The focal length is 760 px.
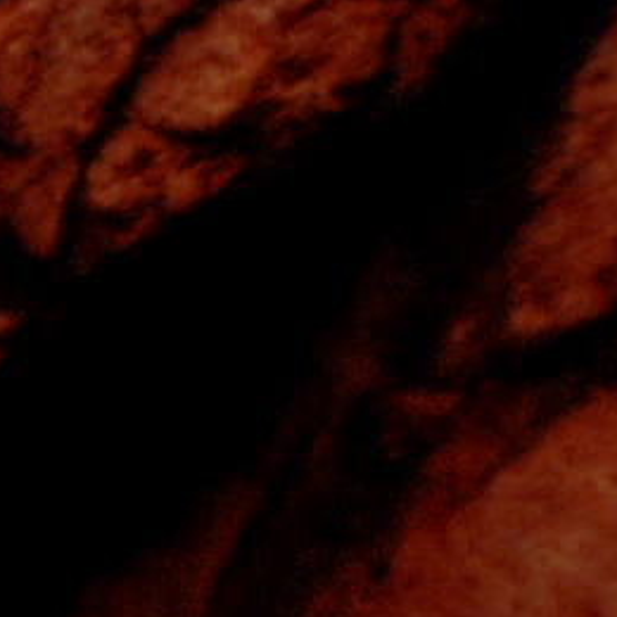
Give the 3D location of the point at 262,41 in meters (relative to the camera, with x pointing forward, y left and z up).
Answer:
(4.41, 0.24, 1.44)

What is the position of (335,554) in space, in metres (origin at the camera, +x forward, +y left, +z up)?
(4.28, -0.17, -1.45)

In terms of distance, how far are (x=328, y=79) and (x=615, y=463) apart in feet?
8.01

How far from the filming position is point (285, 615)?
14.3 ft

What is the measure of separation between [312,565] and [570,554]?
1.58m

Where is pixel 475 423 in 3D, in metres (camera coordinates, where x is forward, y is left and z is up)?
(3.97, -0.90, -0.63)

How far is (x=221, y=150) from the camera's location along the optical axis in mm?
4334

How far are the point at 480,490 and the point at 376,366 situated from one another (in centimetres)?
104

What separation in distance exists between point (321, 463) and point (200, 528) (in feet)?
3.73

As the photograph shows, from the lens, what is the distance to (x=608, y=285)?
3754 mm

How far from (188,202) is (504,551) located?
2523mm

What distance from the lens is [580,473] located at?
3.52 metres

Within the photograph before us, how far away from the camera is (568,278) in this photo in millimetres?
3910

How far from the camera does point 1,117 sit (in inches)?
196

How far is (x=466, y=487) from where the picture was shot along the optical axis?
3881 millimetres

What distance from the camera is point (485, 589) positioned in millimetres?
3624

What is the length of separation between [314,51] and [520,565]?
9.39 ft

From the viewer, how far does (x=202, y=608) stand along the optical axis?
4884 mm
